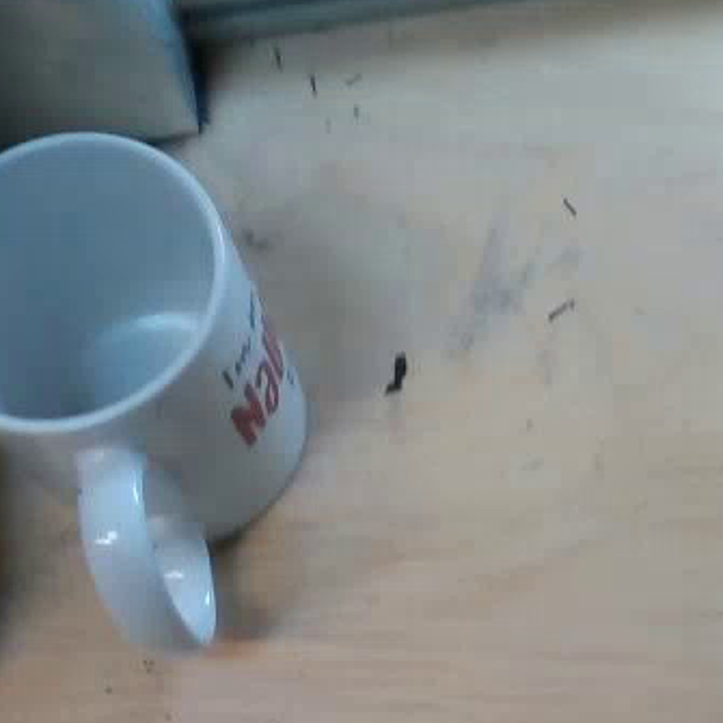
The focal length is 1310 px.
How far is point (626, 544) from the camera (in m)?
0.393
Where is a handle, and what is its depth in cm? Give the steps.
Pixel: (141, 540)
Edges: (116, 450), (175, 648)
Size in pixels = √((175 − 116)² + (648 − 450)²) = 207 px
Physical size ≈ 5.4 cm
Distance = focal length × physical size ÷ size in pixels = 1310 × 5.4 ÷ 207 = 34.2 cm
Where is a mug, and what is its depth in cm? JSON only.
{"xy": [89, 320], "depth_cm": 39.1}
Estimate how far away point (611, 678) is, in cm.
38.1
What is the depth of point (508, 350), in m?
0.415
